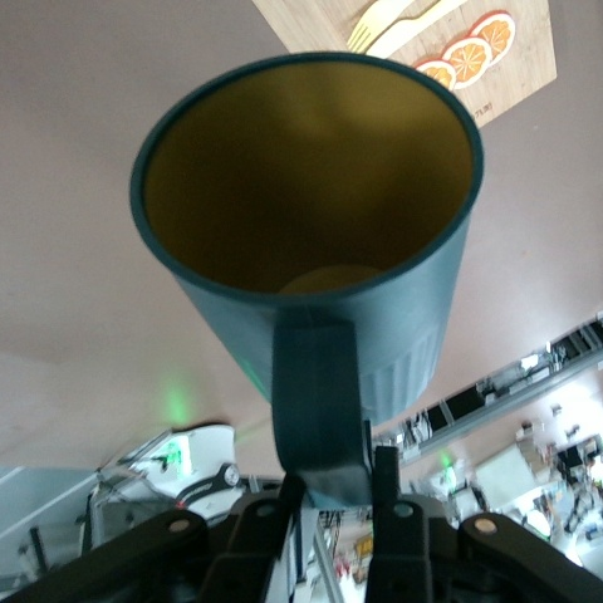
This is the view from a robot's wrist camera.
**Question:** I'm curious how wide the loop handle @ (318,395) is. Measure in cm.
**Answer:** 1.8 centimetres

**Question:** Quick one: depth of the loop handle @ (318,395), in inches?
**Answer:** 3.9 inches

